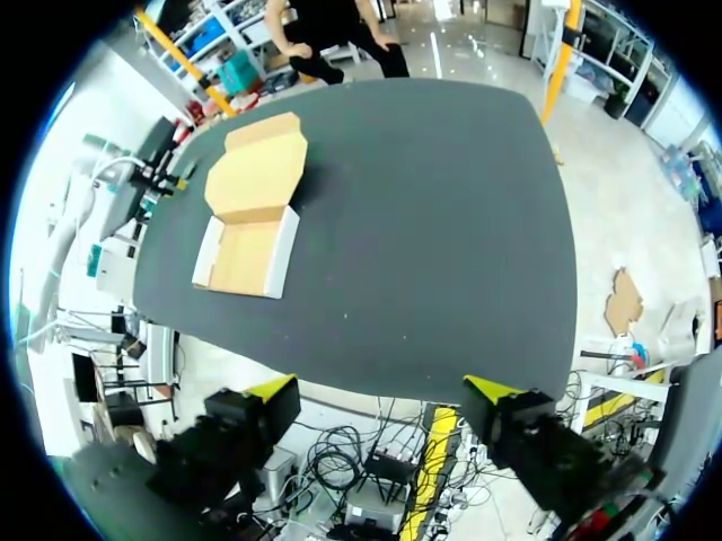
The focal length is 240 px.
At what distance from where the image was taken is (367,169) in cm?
37.0

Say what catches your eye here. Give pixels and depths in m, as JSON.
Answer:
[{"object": "box", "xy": [251, 215], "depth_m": 0.365}]

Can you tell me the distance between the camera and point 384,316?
0.316 m

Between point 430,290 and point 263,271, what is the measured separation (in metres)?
0.270

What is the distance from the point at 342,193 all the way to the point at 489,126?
1.067 feet

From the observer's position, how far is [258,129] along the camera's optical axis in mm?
319

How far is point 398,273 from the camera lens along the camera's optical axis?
0.324 m

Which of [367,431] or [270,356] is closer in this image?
[270,356]

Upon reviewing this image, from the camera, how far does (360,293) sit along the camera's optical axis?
1.077 ft

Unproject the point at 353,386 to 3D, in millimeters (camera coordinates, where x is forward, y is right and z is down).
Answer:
(306, -32, 134)

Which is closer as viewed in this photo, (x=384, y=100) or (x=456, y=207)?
(x=456, y=207)

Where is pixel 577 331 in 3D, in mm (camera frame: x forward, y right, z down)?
(280, 328, 70)

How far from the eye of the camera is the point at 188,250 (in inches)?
16.93

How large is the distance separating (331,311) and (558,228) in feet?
1.264

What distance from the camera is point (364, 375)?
0.306 metres

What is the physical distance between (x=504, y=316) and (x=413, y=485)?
1002 millimetres

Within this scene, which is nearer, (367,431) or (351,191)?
(351,191)

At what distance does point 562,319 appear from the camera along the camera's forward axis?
0.267 meters
